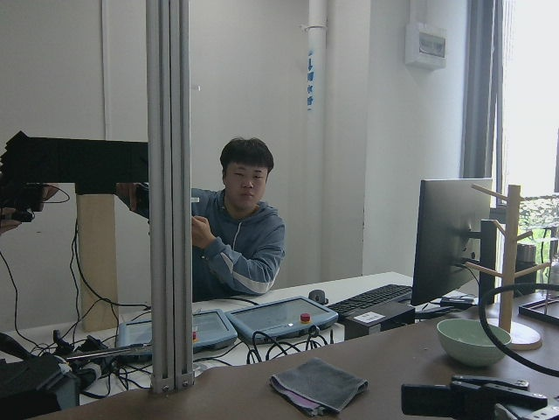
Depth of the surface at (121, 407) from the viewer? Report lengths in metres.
0.62
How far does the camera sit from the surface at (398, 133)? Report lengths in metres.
2.73
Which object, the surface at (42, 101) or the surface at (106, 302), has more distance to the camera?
surface at (42, 101)
